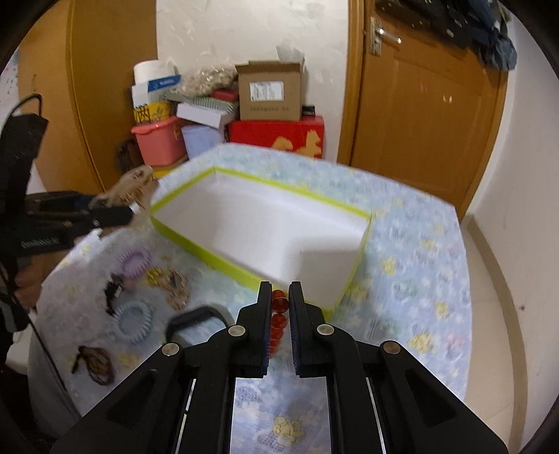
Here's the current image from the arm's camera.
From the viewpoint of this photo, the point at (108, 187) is 690 mm away.
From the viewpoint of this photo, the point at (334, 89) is 769 mm away.
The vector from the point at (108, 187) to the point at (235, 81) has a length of 688 mm.
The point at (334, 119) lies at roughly 868 mm from the camera.
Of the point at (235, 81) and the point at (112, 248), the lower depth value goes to the point at (112, 248).
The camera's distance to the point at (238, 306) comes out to 205 mm.
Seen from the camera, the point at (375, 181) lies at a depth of 385 mm.
